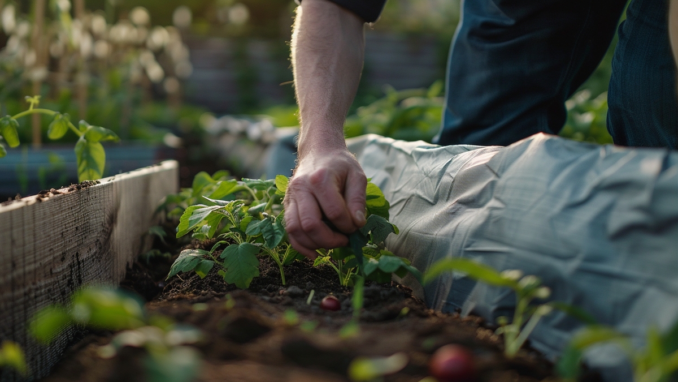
the red radish at pixel (453, 364) depth (from camera) ... 21 inches
3D dist the green leaf at pixel (470, 271) to the red radish at pixel (453, 364) ... 3 inches
